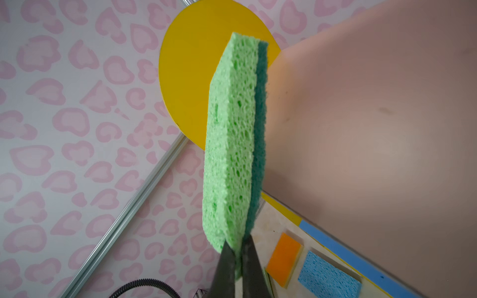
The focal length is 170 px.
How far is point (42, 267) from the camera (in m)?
0.428
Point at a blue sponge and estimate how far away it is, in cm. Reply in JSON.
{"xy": [327, 281], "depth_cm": 38.4}
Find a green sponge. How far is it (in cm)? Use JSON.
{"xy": [232, 180], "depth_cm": 7.8}
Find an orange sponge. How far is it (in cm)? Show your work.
Pixel: (282, 263)
Edge pixels: (272, 254), (295, 265)
Size in pixels = √((295 - 272)² + (265 - 254)²) = 25 px
Actual size ≈ 6.9 cm
Depth = focal length · actual size / size in pixels = 170 · 6.9 / 25 = 46.9 cm
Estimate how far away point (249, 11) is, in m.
0.240
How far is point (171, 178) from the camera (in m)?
0.564
